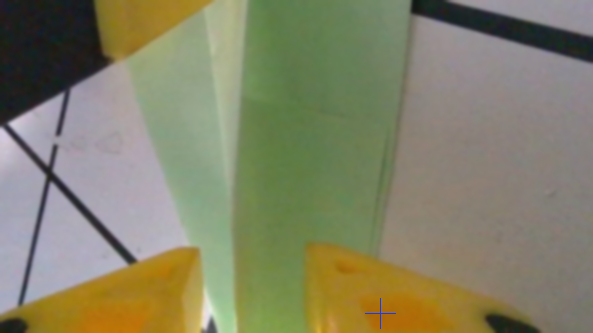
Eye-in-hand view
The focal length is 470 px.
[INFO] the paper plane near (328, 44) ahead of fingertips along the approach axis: 3.2 centimetres
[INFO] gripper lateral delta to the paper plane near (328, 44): 1.8 centimetres to the right
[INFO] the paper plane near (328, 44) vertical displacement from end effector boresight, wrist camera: 3.6 centimetres up
